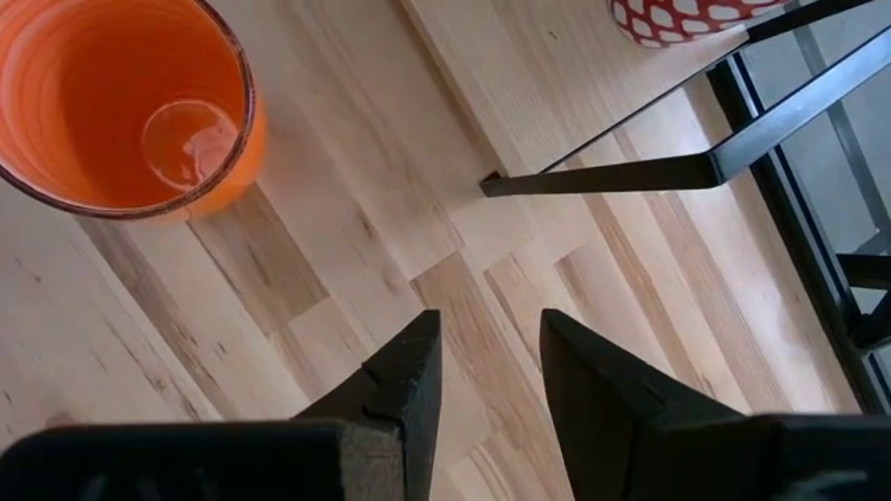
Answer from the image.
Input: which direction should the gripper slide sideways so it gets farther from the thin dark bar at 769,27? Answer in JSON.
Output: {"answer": "left"}
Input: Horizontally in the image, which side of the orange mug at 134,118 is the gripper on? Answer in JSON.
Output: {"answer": "right"}
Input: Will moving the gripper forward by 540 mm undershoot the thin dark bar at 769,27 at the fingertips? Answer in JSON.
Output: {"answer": false}
